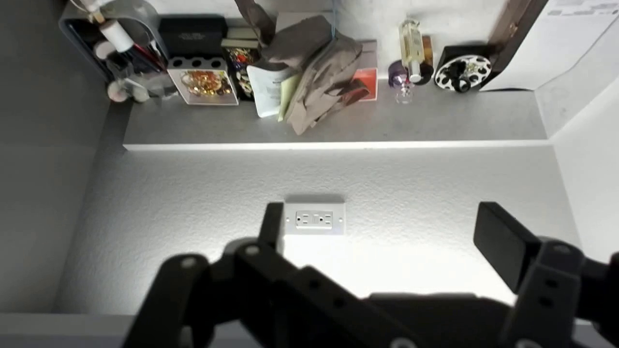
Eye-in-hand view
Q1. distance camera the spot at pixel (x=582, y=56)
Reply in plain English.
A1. The estimated depth of the spot at pixel (x=582, y=56) from the camera is 58 centimetres.

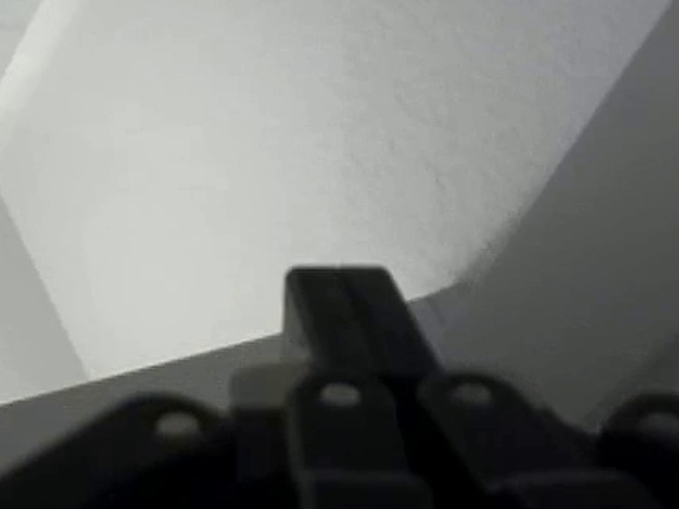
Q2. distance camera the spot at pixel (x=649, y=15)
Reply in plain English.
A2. The estimated depth of the spot at pixel (x=649, y=15) from the camera is 49 centimetres.

